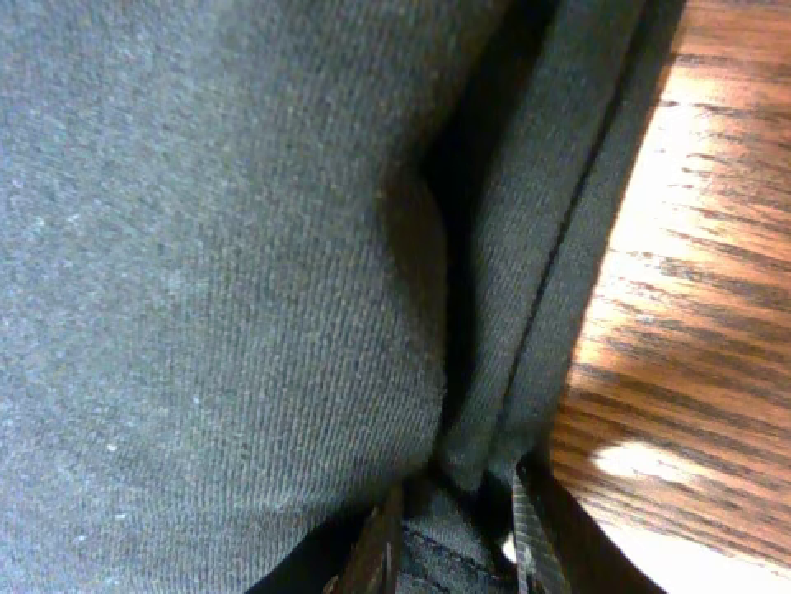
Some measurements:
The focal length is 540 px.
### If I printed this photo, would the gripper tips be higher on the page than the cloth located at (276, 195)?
No

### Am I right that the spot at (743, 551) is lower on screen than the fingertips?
Yes

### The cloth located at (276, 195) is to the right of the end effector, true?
No

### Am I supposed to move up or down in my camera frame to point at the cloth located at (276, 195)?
Up

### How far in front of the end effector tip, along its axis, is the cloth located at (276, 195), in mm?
7 mm

